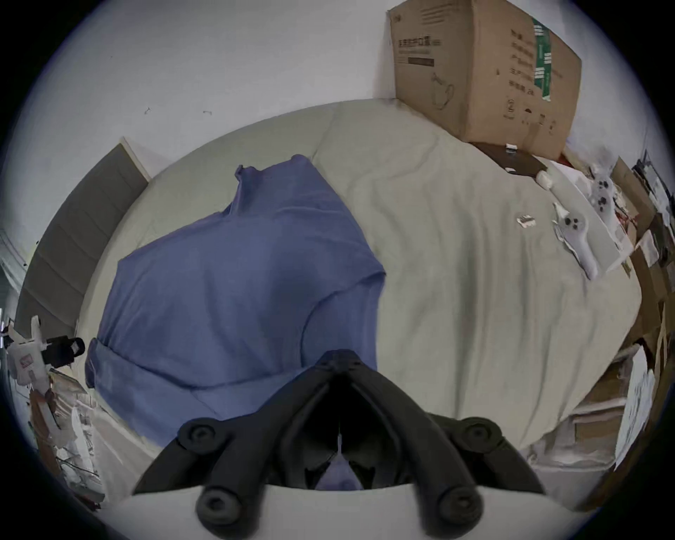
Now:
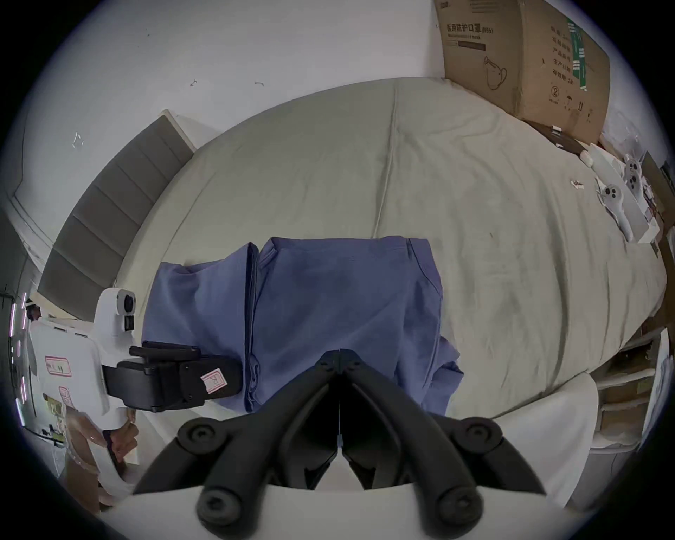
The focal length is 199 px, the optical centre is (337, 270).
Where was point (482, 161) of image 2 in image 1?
[393, 213]
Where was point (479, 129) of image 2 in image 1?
[407, 162]
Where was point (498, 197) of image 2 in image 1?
[398, 266]
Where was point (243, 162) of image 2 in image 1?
[174, 212]
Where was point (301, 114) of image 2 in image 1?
[236, 150]
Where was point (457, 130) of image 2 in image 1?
[378, 169]
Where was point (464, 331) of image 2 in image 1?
hidden
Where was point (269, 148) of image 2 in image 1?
[196, 197]
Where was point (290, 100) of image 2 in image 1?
[237, 128]
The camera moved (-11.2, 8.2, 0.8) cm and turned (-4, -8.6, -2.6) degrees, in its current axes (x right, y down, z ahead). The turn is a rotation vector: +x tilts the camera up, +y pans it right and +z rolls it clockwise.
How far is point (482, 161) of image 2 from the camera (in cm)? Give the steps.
Match in image 1: (393, 213)
Lens distortion: too large to triangulate
Depth by eye ≈ 23.3 cm
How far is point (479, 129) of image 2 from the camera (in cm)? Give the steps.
Match in image 1: (407, 162)
Lens distortion: too large to triangulate
Depth by eye ≈ 28.1 cm
